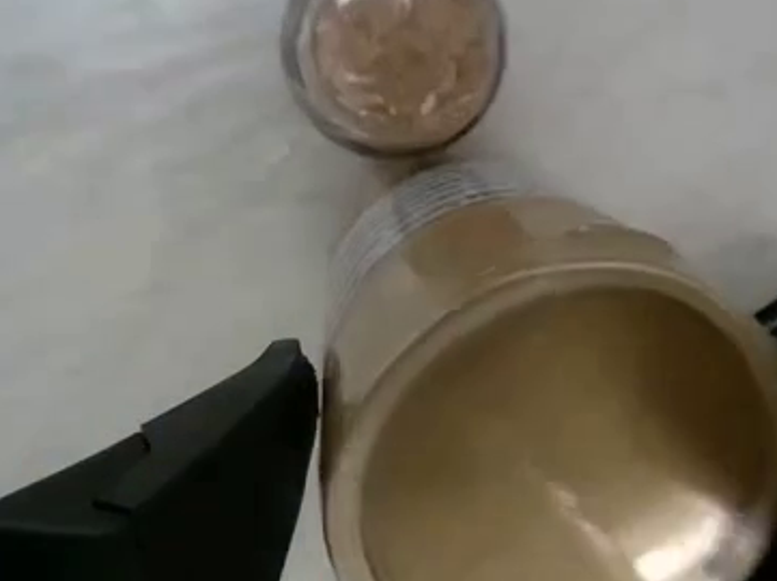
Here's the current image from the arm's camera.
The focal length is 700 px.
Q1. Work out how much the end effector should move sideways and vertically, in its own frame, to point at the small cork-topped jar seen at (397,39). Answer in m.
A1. left: 0.021 m / up: 0.050 m

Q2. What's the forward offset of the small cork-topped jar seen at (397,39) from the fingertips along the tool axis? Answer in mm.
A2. 17 mm

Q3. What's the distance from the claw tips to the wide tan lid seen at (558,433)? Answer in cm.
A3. 1.8 cm

